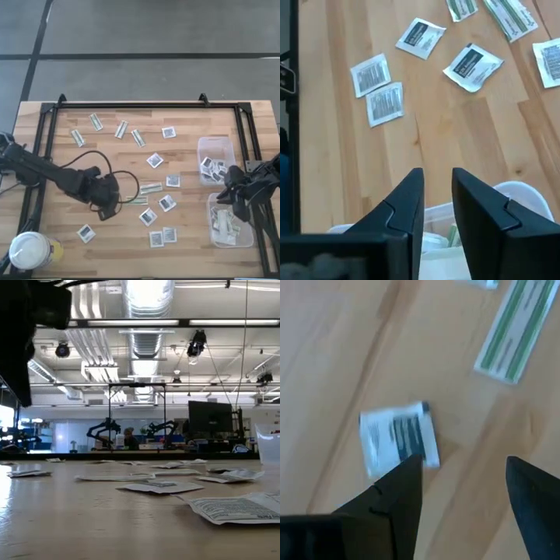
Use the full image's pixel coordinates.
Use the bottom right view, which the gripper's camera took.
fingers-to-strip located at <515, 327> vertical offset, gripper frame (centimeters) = up 5.8
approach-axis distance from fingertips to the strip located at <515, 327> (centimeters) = 10.7
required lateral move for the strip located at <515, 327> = right
